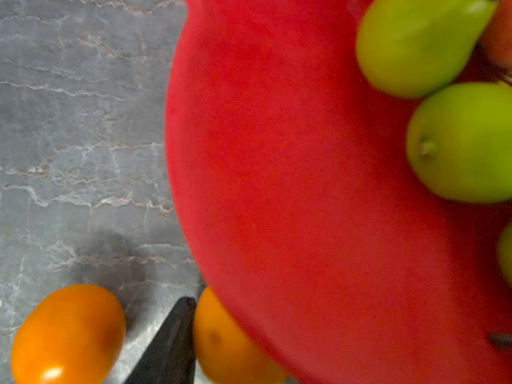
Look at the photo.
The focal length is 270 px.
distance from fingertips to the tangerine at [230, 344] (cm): 2.1
